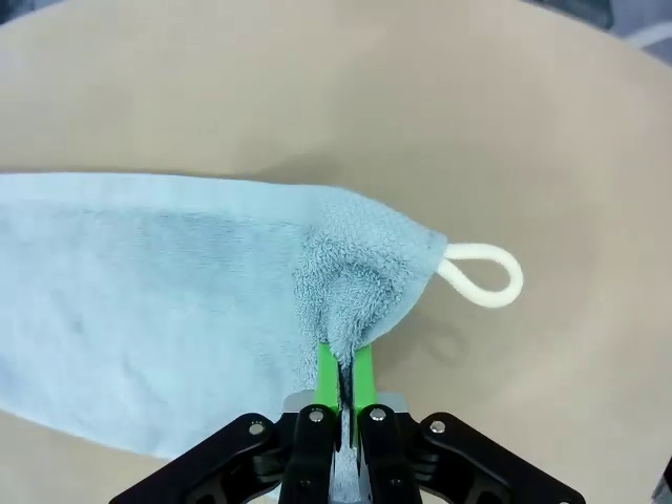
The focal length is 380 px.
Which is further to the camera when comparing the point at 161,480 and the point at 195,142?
the point at 195,142

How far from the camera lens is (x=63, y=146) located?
7.28 inches

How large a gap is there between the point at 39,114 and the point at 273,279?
19.3cm

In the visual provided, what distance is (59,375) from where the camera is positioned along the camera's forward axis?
20.8 cm

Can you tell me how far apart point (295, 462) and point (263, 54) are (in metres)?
0.19

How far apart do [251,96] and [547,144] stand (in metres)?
0.18

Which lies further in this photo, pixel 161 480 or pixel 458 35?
pixel 458 35

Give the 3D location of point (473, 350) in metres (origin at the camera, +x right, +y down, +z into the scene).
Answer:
(0.084, 0.055, 0.224)

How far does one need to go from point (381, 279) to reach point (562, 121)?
0.17m

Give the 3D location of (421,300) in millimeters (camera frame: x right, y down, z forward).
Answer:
(48, 23, 215)

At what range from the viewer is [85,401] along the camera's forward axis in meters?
0.21

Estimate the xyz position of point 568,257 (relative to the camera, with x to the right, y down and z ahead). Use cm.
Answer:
(14.9, -0.2, 21.7)

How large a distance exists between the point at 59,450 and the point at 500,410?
1.135 feet

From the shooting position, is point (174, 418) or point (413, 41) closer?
point (413, 41)

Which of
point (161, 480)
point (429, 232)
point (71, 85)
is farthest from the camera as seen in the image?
point (71, 85)

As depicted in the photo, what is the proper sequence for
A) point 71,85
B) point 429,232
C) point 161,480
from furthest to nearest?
point 71,85 > point 429,232 > point 161,480

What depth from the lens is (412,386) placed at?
0.741ft

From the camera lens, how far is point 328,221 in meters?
0.13

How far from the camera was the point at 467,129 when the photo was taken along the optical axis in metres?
0.20

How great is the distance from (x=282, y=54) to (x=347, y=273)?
13.2cm

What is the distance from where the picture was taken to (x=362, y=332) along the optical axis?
0.442ft

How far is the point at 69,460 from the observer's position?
22.6cm

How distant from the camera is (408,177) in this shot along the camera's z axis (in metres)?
0.20
